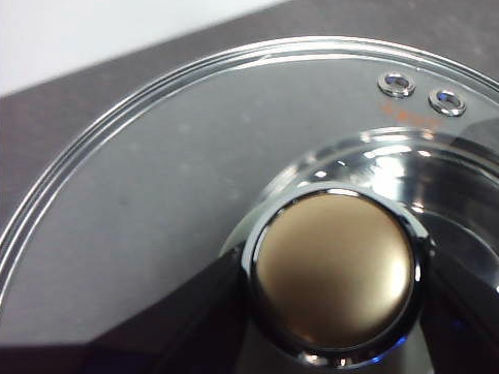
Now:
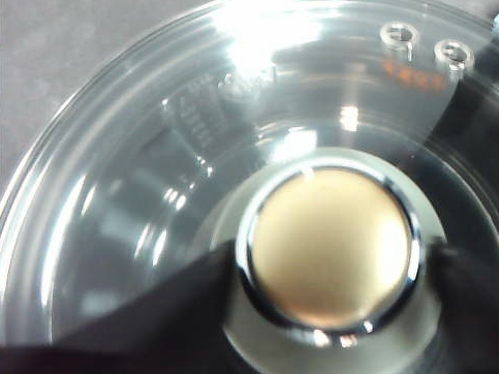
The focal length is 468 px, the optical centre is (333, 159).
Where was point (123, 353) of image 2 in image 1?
on the gripper
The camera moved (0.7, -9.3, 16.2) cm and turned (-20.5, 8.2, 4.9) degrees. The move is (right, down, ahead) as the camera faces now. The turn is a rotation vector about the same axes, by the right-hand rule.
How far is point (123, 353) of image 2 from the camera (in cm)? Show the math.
In image 1: it moves with the camera, so can't triangulate
Estimated depth ≈ 7.7 cm
